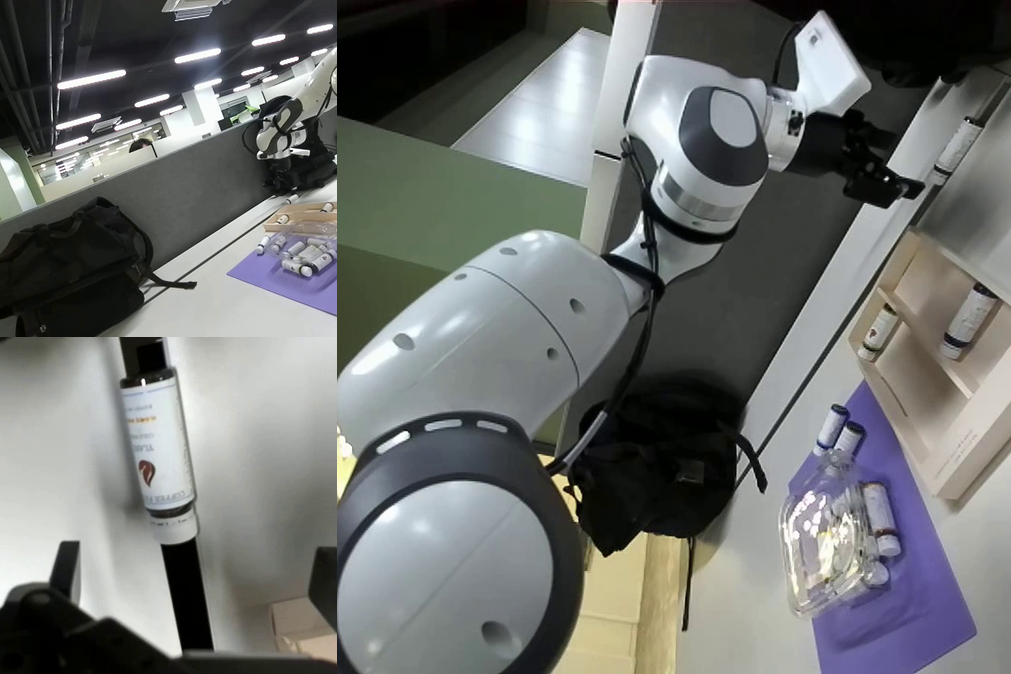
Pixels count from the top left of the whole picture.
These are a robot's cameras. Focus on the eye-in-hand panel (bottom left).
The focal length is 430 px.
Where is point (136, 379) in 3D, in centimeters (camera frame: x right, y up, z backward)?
(-1.4, 5.3, -18.3)

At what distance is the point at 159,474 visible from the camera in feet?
0.636

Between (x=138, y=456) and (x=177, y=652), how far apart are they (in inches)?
4.81

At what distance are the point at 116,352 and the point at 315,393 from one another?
3.44 inches

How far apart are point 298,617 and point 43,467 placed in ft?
0.475

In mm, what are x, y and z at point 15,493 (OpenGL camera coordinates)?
(-82, 7, -225)

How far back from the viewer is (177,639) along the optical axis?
24.7cm

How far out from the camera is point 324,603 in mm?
158

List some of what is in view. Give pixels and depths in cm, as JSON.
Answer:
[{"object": "bottle", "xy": [159, 446], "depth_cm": 18.9}, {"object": "box", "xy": [301, 617], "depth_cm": 21.1}]

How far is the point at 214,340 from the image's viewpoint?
187 mm

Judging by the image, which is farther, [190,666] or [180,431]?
[180,431]

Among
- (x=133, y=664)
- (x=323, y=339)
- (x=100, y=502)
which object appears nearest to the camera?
(x=133, y=664)

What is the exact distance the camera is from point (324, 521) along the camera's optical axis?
211 mm

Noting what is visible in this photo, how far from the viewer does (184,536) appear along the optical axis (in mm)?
210

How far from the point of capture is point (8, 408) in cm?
20.9

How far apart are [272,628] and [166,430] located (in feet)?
0.355

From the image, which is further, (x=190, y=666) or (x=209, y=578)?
(x=209, y=578)

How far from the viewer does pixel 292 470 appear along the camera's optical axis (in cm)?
20.4
